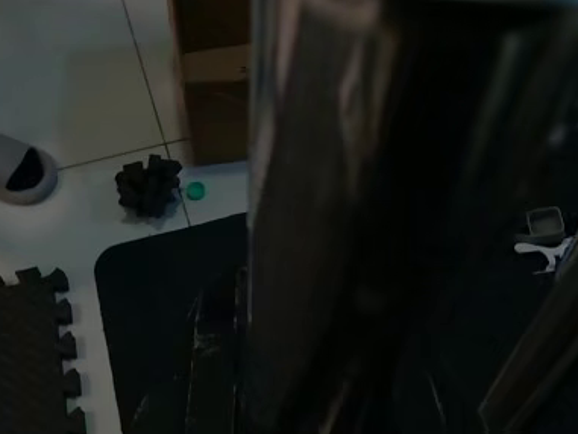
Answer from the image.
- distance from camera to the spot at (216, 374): 0.069 meters
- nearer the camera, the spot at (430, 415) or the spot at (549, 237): The spot at (430, 415)
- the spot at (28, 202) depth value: 0.948 meters
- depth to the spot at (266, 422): 0.067 meters
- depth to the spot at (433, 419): 0.068 meters
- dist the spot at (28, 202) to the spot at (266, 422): 0.974 meters
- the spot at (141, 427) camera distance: 0.067 meters
